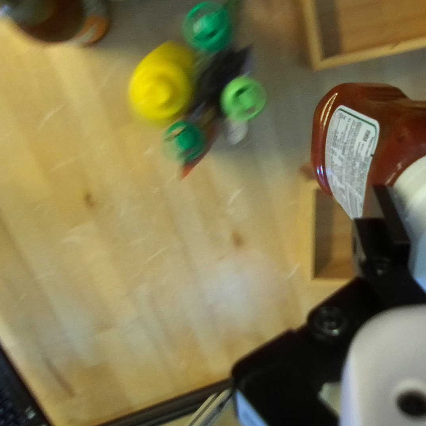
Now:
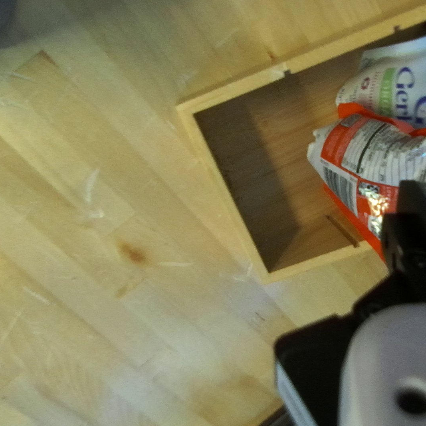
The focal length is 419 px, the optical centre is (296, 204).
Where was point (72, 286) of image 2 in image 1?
[197, 244]
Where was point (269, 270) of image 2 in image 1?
[314, 277]
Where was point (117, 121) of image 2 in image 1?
[264, 169]
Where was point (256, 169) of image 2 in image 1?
[322, 220]
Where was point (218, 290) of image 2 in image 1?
[270, 277]
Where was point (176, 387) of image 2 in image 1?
[220, 324]
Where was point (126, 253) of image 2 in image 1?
[234, 238]
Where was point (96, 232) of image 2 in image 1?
[224, 221]
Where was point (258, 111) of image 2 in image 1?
hidden
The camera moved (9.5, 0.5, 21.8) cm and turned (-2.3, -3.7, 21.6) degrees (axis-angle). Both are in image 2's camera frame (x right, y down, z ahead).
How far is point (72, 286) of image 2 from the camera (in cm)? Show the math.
Same point in image 1: (197, 244)
Lens distortion: small
Without the rotation = (197, 244) rotated by (2.3, 3.7, -21.6) degrees = (243, 255)
Disparity in x = 243 - 72 = 171 px
Pixels from centre = 243 - 296 = -53 px
Depth = (focal length * move right - pixels from centre * move ahead) / disparity = (419 * 9.5 - (-53) * 21.8) / 171 = (3980.5 - (-1155.4)) / 171 = 5135.9 / 171 = 30.0 cm
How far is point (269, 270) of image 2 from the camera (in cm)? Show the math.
Same point in image 1: (314, 277)
Lens distortion: small
Without the rotation = (314, 277) rotated by (2.3, 3.7, -21.6) degrees = (363, 244)
Disparity in x = 363 - 269 = 94 px
Pixels from centre = 363 - 296 = 67 px
Depth = (focal length * move right - pixels from centre * move ahead) / disparity = (419 * 9.5 - 67 * 21.8) / 94 = (3980.5 - 1460.6) / 94 = 2519.9 / 94 = 26.8 cm
